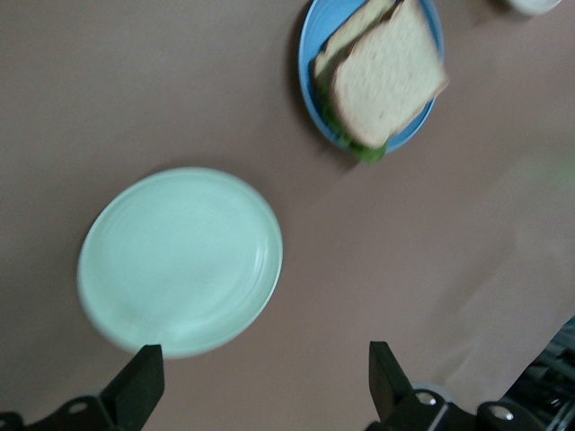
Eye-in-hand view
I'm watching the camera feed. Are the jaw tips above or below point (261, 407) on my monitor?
above
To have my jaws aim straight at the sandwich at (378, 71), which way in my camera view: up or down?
up
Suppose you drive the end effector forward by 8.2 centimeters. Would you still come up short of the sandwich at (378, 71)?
yes
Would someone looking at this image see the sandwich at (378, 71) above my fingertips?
yes
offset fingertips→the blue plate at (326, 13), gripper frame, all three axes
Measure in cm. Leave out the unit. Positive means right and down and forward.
(4.9, -26.4, 23.2)
